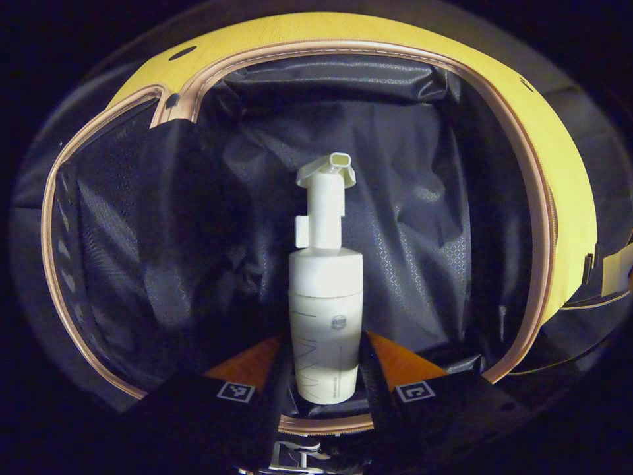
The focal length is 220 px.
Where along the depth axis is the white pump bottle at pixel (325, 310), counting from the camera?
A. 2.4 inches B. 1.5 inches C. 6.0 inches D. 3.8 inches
D. 3.8 inches
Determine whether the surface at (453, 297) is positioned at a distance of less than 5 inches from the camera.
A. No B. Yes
A. No
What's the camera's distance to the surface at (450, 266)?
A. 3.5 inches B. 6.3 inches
B. 6.3 inches
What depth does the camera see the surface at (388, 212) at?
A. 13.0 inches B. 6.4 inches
B. 6.4 inches
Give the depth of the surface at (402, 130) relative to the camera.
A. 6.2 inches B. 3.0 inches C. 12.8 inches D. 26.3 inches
A. 6.2 inches
